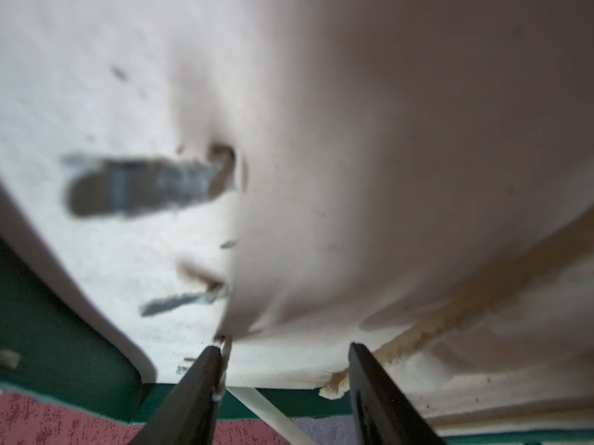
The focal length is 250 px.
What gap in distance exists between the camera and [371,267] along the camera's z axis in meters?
0.067

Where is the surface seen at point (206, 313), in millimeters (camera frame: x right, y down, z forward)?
(-30, 28, 81)

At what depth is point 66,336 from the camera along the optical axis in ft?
0.246

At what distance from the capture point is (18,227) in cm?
4.9

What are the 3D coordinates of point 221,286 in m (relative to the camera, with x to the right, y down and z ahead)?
(-0.022, 0.017, 0.071)

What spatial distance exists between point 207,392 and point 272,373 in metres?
0.061

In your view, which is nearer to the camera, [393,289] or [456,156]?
[456,156]

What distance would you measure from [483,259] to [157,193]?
0.078 m

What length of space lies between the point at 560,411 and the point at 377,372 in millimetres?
67

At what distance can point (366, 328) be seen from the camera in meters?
0.097

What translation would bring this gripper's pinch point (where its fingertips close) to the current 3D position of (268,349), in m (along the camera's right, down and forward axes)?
(-0.007, 0.003, 0.013)

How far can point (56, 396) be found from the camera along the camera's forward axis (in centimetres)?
7.6

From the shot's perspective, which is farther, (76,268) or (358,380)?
(358,380)

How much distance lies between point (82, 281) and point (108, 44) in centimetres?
6.0

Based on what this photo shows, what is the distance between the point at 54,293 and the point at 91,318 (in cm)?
1.6

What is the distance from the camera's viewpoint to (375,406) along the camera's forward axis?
0.253ft

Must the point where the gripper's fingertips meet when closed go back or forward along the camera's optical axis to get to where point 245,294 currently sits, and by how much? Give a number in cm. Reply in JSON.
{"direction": "back", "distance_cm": 2.2}

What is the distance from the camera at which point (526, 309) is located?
0.231 ft

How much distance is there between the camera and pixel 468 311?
79 millimetres

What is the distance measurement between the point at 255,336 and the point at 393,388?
0.050 m

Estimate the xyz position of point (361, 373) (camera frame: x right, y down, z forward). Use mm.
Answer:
(22, 48, 88)

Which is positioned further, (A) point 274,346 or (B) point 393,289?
(A) point 274,346

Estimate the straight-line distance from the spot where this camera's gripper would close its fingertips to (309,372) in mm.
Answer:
56

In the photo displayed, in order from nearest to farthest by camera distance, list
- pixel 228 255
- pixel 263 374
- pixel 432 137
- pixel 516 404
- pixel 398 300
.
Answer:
pixel 432 137 → pixel 228 255 → pixel 398 300 → pixel 516 404 → pixel 263 374

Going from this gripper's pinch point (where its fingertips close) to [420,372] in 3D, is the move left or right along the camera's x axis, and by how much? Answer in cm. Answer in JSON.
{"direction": "right", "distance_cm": 5.4}

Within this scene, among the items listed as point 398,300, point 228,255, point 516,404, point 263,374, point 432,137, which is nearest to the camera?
point 432,137

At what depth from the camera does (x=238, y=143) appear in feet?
0.132
